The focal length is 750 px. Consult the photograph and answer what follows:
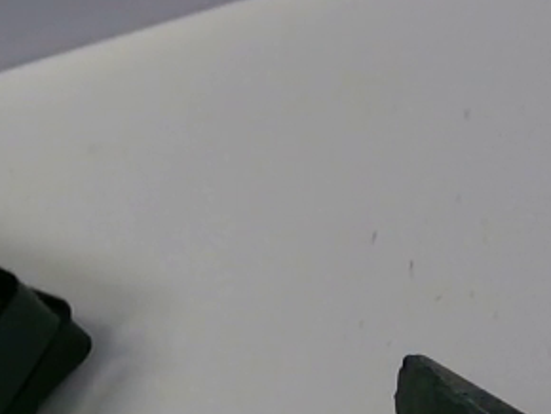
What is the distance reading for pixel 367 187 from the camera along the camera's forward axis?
1.807 feet

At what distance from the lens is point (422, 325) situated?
47.4cm

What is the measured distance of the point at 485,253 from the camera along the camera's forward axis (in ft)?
1.616

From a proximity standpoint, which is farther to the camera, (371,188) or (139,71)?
(139,71)

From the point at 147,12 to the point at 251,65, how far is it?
0.133 metres

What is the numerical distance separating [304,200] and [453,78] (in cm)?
14.6

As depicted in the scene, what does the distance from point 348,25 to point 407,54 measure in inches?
2.59

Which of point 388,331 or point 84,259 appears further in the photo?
point 84,259

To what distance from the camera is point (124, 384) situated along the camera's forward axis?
0.508 metres

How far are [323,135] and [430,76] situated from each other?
9.2cm

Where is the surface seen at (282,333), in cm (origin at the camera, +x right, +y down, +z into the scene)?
(0.4, 8.5, 49.9)

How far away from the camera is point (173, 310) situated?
535 millimetres

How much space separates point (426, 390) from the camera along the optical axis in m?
0.128

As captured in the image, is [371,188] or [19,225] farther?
[19,225]

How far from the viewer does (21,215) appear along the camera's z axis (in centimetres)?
63.8

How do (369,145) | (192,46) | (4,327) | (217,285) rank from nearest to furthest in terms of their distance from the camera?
(4,327)
(217,285)
(369,145)
(192,46)

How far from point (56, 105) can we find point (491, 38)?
1.279 ft

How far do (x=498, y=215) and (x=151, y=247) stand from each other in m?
0.253

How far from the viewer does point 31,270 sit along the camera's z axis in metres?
0.598

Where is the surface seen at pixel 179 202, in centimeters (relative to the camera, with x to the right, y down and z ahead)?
(-7.7, -0.3, 59.4)

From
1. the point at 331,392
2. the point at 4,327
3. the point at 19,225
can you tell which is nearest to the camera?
the point at 4,327

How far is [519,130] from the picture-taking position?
0.542 m

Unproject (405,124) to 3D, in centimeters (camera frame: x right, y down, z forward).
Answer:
(9.5, -6.0, 57.5)
